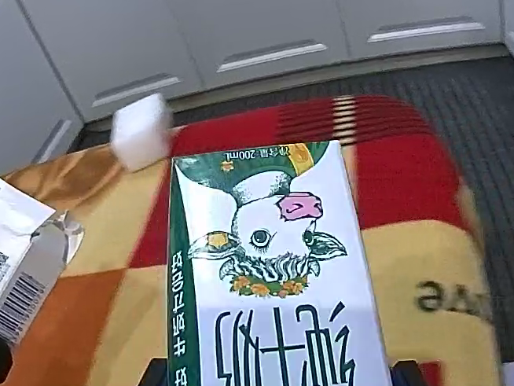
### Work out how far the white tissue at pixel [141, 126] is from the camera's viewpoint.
34 centimeters.

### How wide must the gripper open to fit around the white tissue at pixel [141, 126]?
5 centimeters.

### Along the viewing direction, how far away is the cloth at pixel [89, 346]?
26 centimeters.

